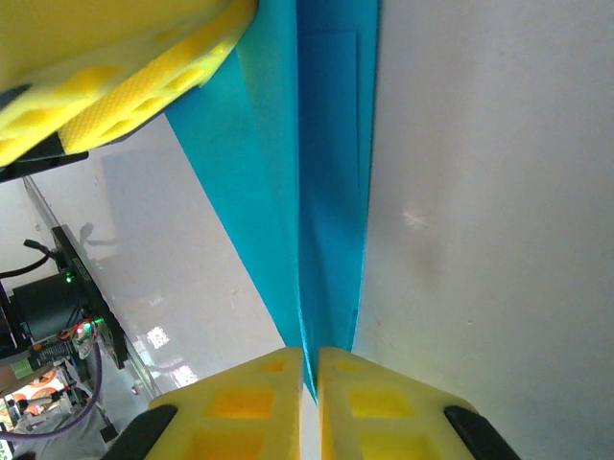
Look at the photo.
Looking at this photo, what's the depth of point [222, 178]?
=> ~113mm
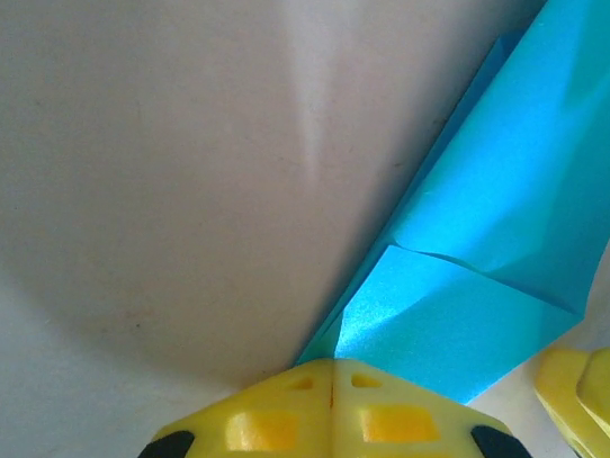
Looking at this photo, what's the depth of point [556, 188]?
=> ~107mm
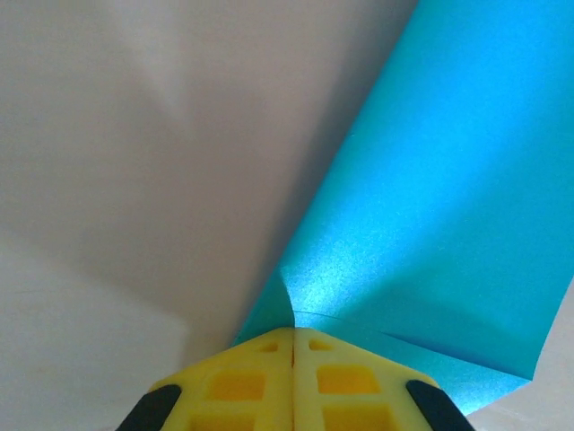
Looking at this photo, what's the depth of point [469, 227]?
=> ~98mm
